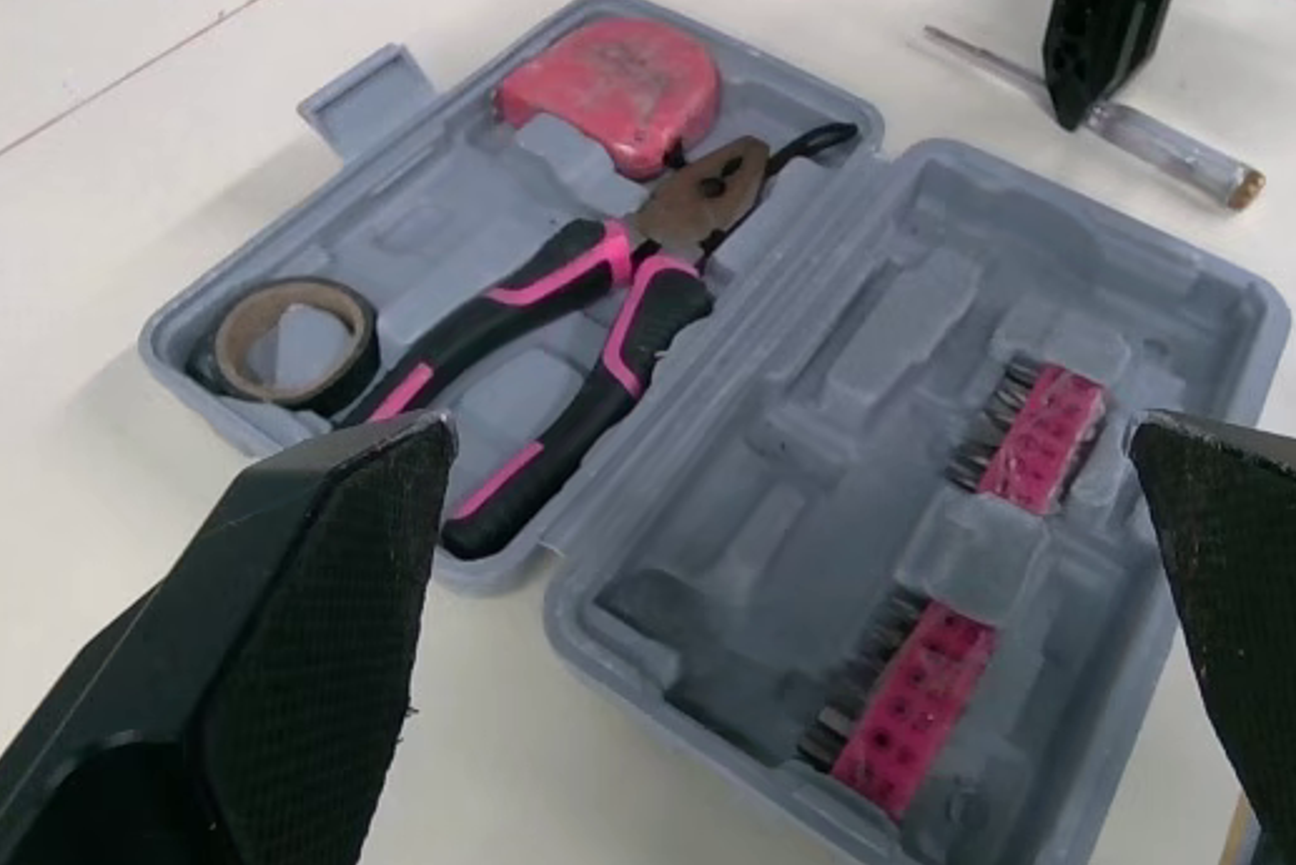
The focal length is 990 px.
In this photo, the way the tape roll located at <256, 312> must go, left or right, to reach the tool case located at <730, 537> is right.
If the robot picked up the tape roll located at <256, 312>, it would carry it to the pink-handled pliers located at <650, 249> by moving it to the right in the frame.
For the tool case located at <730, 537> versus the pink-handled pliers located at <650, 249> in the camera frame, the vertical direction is down.
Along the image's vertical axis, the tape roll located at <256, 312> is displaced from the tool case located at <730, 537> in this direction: up.
